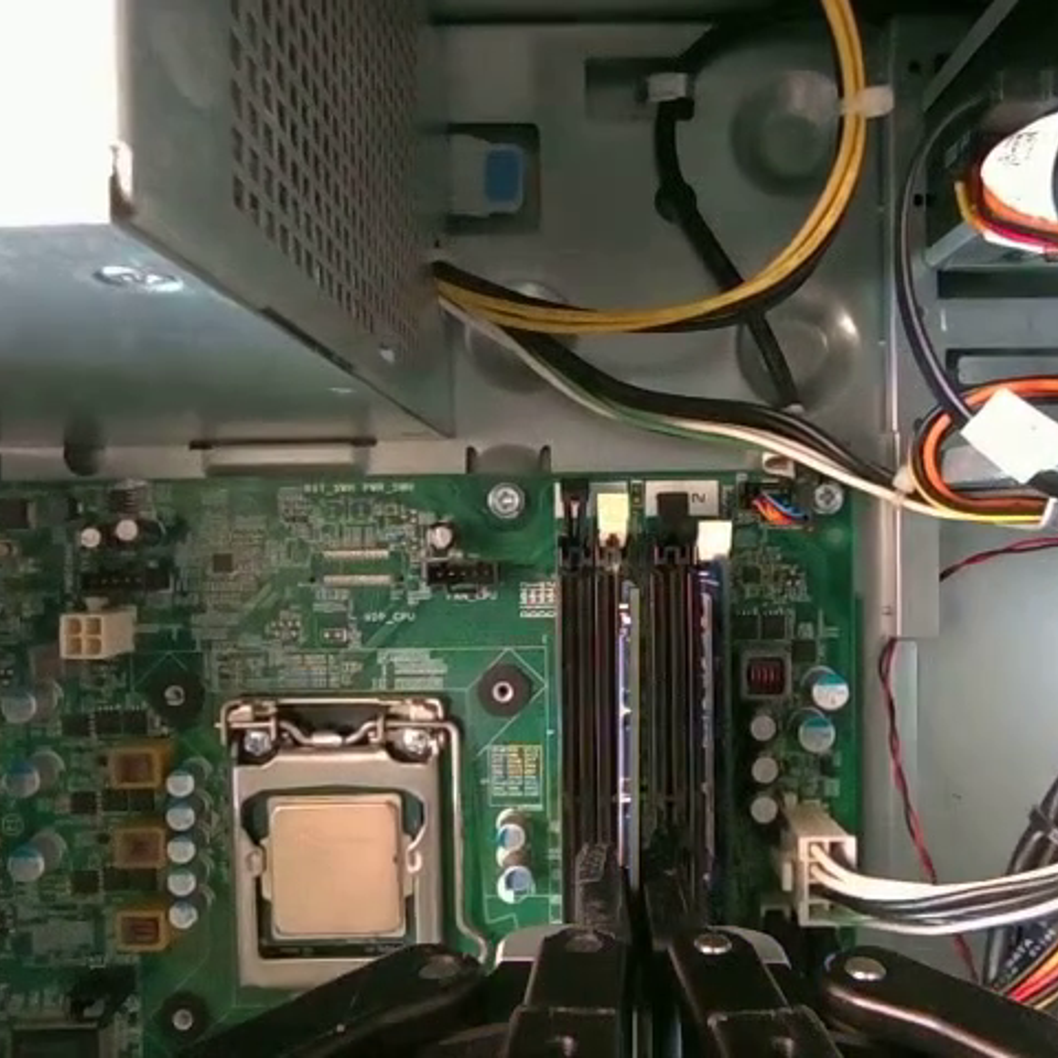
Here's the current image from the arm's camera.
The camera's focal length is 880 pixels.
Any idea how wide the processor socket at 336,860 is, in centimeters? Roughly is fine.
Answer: Approx. 3 cm
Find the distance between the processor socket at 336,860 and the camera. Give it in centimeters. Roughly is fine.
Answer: Approx. 19 cm
